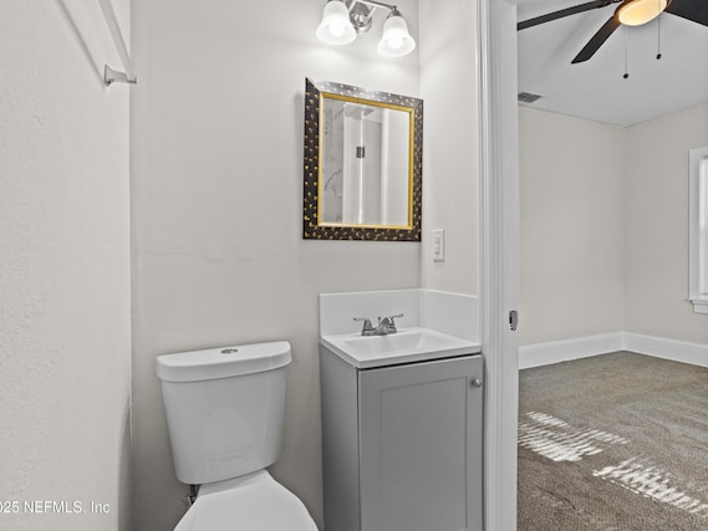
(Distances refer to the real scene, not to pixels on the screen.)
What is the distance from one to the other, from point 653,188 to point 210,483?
189 inches

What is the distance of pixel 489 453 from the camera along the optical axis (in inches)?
57.8

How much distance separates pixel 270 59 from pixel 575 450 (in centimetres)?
252

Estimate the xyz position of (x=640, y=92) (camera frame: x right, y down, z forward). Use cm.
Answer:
(248, -149, 345)

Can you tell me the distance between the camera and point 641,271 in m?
4.28

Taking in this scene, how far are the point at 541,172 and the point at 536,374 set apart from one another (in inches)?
75.1

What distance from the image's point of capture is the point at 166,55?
152 cm

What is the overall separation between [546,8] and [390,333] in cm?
200

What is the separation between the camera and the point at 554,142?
3.95m

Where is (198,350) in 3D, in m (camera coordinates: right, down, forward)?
(-0.57, 0.31, 1.55)

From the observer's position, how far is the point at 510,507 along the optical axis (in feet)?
4.87

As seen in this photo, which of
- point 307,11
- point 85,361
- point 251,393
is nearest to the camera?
point 85,361

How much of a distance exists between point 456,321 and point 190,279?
3.38 ft

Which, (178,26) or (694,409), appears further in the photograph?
(694,409)

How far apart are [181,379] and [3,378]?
0.90 metres

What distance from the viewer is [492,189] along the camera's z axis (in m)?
1.46

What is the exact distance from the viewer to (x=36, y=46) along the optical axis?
23.1 inches

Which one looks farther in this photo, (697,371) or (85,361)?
(697,371)

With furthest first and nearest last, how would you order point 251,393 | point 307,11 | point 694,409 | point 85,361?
1. point 694,409
2. point 307,11
3. point 251,393
4. point 85,361

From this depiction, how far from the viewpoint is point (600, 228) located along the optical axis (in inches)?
167

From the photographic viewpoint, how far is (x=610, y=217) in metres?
4.31

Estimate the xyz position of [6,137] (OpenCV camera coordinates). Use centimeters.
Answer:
(-40, -15, 50)

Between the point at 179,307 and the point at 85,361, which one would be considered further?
the point at 179,307
